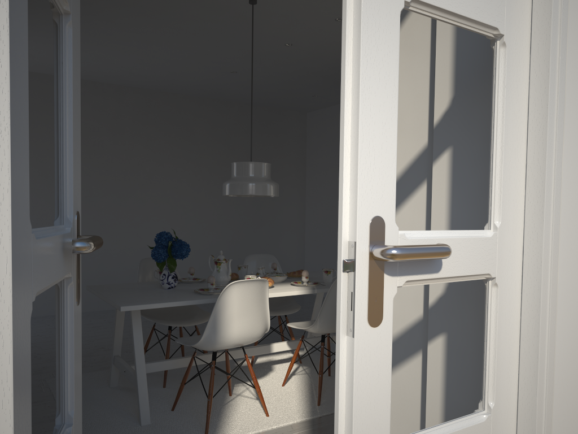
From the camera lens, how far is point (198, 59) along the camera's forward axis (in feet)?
15.5

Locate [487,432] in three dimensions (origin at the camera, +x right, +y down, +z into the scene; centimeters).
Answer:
(48, 47, 120)

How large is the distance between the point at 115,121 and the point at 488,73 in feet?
16.6

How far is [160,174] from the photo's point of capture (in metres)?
6.01

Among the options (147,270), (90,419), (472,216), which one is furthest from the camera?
(147,270)

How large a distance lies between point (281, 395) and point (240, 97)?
4.19 meters

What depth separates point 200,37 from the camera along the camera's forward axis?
4104mm

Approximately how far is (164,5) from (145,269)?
6.09ft

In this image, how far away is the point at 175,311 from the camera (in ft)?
11.9

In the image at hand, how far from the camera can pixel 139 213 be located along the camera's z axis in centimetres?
589

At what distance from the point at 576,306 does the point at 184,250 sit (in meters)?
2.19

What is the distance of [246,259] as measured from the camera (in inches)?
160

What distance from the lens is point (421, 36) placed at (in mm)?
1653

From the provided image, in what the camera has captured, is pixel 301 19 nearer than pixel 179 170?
Yes

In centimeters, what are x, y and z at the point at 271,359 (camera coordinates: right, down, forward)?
(-14, 95, 389)

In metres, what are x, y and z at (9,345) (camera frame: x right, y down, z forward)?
(-0.33, 0.13, 0.59)

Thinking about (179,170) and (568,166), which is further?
(179,170)

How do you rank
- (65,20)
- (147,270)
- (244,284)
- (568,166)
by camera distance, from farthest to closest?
(147,270) → (244,284) → (568,166) → (65,20)

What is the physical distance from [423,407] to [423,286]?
41cm

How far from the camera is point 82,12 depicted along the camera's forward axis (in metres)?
3.64

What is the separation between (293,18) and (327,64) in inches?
46.5

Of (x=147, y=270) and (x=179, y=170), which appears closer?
(x=147, y=270)

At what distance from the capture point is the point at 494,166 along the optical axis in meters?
1.19
